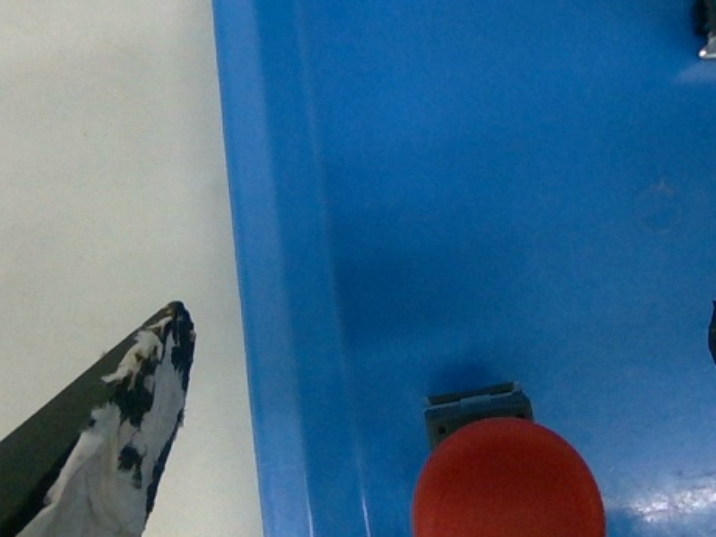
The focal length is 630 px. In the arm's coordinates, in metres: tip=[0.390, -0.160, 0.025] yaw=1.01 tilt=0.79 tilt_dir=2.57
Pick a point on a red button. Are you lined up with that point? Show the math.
Red button: pixel (508, 498)
Spot straight below the gripper: (430, 336)
Gap right in the picture ≈ 0.012 m
Gap up in the picture ≈ -0.035 m
Picture right, in the arm's axes = (cos(yaw), sin(yaw)) = (cos(1.01), sin(1.01)) = (0.532, 0.847)
Picture up, in the arm's axes = (-sin(yaw), cos(yaw)) = (-0.847, 0.532)
Move = gap right × picture right + gap up × picture up = 0.012 × (0.532, 0.847) + (-0.035) × (-0.847, 0.532) = (0.036, -0.008) m
Target = tip + move = (0.390, -0.160) + (0.036, -0.008) = (0.426, -0.168) m
Length of the move = √(0.036² + (-0.008)²) = 0.037 m
Lined up (within 0.02 m)? 0.037 ≥ 0.02, so no
